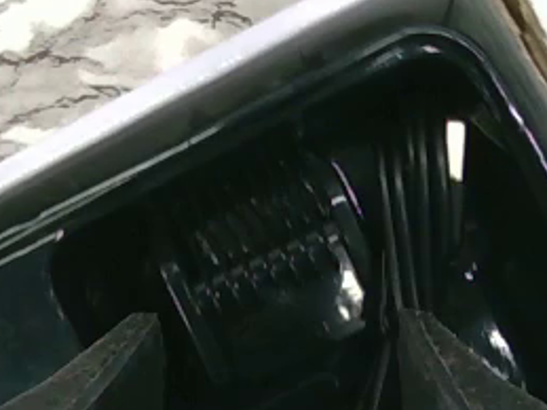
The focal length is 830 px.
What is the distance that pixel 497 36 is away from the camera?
0.521ft

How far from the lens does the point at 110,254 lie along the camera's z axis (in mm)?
177

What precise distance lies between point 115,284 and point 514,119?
0.293ft

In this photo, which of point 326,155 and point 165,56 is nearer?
point 326,155

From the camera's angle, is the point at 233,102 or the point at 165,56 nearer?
the point at 233,102

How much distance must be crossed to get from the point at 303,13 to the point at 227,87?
0.066ft

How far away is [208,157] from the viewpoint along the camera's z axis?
0.17 m

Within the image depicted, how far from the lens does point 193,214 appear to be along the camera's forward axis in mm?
175

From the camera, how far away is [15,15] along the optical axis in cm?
22.5

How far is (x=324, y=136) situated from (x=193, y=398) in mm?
60

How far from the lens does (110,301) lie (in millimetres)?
178

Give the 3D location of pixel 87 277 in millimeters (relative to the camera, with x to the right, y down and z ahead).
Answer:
(-39, 15, 174)

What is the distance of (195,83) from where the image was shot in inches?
6.21

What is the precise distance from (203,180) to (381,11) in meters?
0.05

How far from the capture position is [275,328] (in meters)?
0.17

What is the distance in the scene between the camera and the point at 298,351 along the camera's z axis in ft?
0.55

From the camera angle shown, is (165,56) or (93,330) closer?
(93,330)

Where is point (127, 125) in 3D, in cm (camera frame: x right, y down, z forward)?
(-2.8, -1.5, 16.1)

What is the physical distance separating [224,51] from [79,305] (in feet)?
0.20

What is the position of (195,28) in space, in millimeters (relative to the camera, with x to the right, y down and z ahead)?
(-20, -46, 220)

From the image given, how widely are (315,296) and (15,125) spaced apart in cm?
10.5
